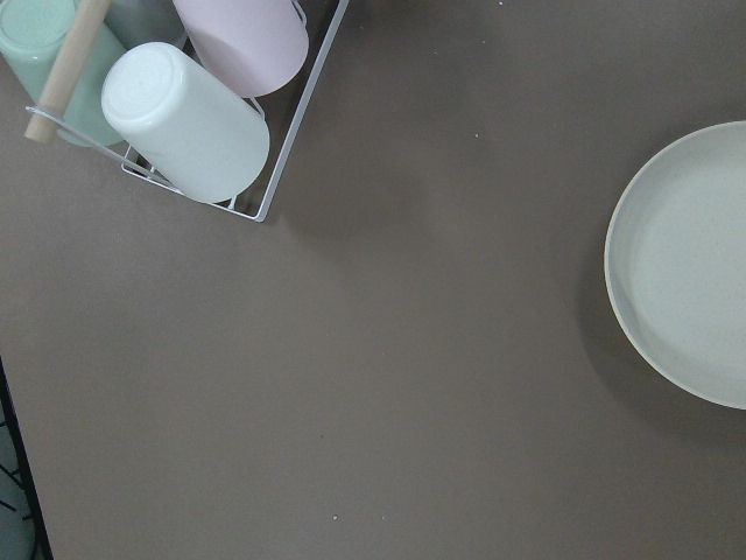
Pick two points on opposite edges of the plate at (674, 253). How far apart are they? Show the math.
Physical size ≈ 17.0 cm
Edges: (674, 142), (674, 383)
Size in the image = 383 − 142 = 241 px
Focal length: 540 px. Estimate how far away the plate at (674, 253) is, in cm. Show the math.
Depth = focal length × physical size ÷ size in the image = 540 × 17.0 ÷ 241 = 38.1 cm
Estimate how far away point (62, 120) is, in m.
0.292
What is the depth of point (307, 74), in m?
0.447
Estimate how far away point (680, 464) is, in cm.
38.8
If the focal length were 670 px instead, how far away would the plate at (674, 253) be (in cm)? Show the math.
Depth = focal length × physical size ÷ size in the image = 670 × 17.0 ÷ 241 = 47.3 cm
